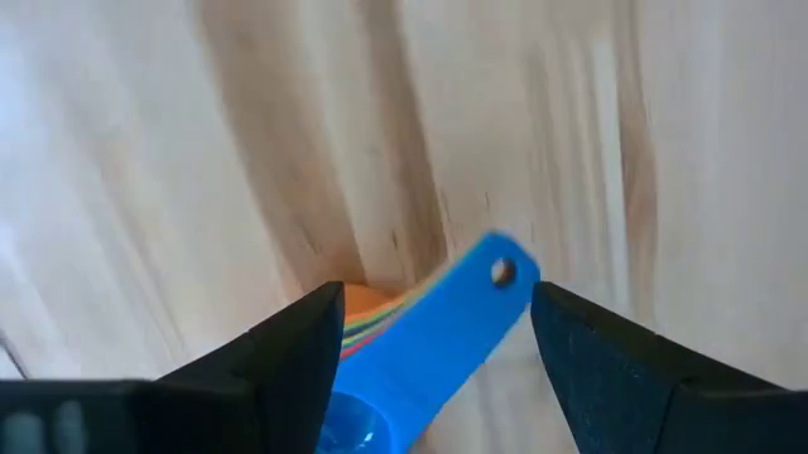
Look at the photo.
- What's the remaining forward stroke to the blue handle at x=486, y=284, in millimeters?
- 31 mm in the pointing direction.
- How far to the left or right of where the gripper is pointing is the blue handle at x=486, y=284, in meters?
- 0.02 m right, approximately.
